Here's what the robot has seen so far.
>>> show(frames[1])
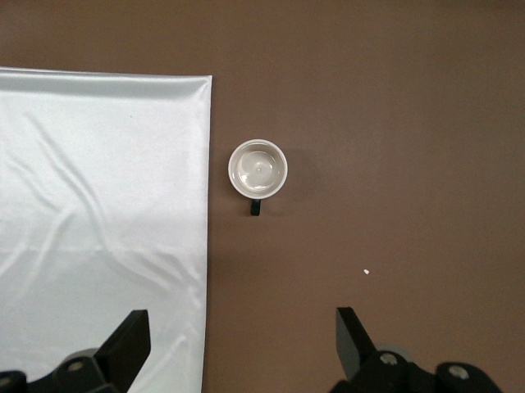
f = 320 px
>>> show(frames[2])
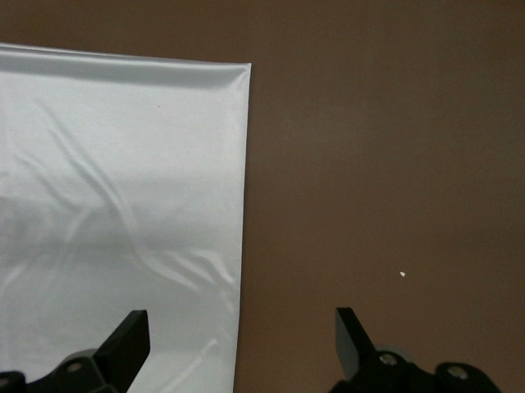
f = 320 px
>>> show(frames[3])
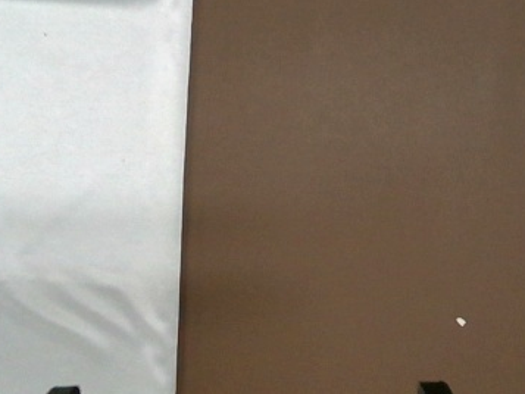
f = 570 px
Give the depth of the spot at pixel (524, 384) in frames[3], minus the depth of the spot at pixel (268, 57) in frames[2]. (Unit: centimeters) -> 8.5 cm
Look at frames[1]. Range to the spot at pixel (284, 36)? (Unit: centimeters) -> 57.5 cm
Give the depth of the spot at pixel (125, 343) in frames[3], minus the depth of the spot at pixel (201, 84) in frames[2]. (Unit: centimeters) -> 8.5 cm
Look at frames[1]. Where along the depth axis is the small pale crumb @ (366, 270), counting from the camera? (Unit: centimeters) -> 59.7 cm
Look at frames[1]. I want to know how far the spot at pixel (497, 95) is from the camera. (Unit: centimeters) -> 57.8 cm
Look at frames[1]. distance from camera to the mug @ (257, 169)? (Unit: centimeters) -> 58.6 cm
